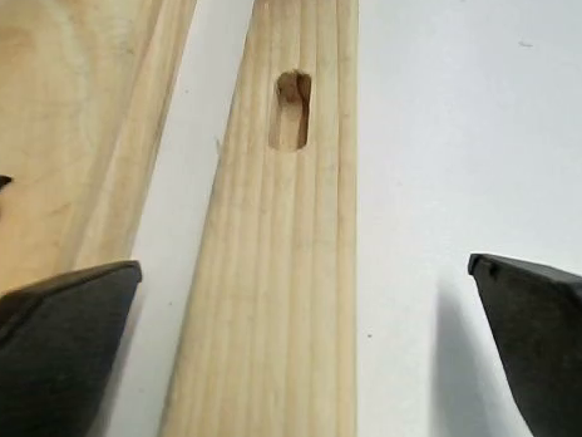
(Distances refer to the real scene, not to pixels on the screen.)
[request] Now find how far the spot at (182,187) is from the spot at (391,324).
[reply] approximately 80 mm
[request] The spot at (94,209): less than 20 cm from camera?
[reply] yep
